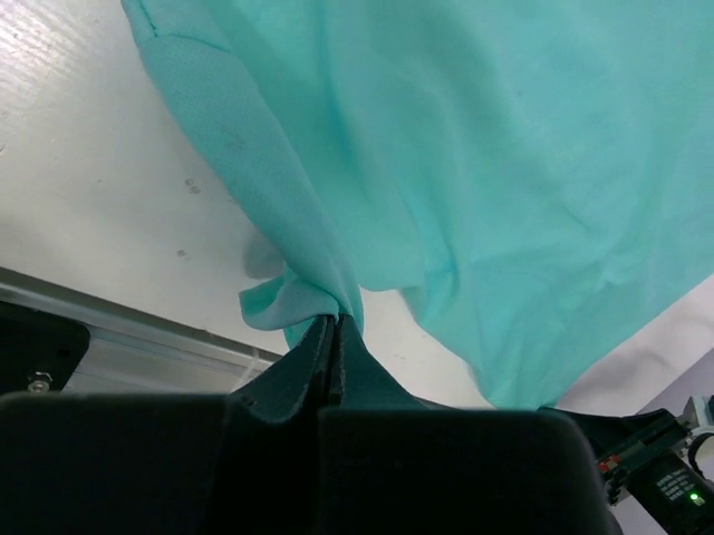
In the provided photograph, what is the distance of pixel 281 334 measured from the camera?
0.305 meters

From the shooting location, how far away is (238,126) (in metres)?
0.176

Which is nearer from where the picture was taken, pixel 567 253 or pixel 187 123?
pixel 187 123

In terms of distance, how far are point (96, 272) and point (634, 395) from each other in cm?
66.6

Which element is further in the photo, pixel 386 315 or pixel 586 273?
pixel 586 273

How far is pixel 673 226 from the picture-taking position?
390 mm

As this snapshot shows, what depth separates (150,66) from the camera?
6.82 inches

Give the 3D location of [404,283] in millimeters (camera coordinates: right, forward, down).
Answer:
(33, 299, 9)

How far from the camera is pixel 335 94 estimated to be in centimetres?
22.0

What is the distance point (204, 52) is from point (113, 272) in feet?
0.424

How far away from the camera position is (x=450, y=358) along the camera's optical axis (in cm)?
39.3

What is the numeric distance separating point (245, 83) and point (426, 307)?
206 mm

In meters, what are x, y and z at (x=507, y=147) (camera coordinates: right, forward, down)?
(0.097, 0.277, -0.078)

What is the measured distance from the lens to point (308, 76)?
21.3cm

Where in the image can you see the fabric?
(301, 295)

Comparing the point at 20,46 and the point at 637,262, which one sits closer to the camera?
the point at 20,46

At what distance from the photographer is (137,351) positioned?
269mm

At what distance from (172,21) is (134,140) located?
59 millimetres
